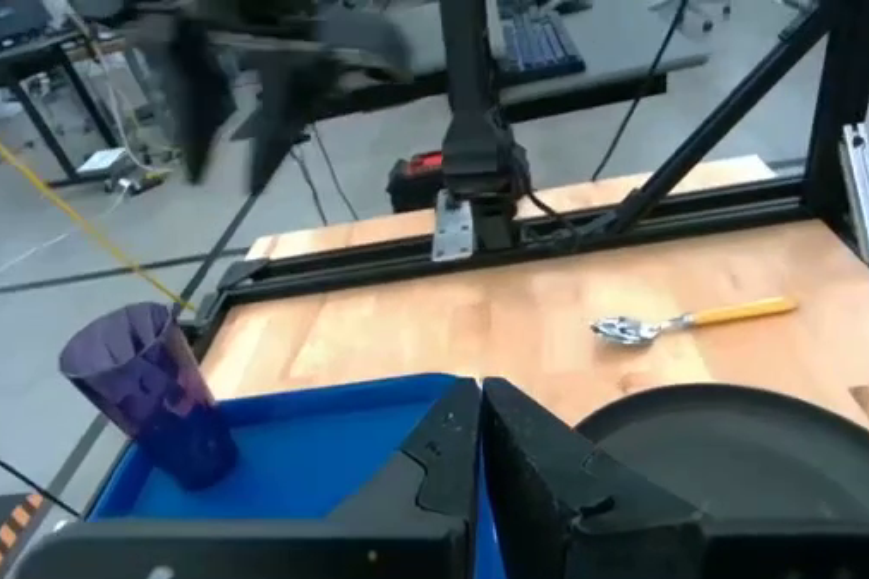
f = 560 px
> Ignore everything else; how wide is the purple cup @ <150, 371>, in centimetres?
7.7
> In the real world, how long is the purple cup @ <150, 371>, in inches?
6.9
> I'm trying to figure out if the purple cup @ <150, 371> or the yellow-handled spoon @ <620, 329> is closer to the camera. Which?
purple cup
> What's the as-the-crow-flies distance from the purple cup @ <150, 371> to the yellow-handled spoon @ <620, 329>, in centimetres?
41.4
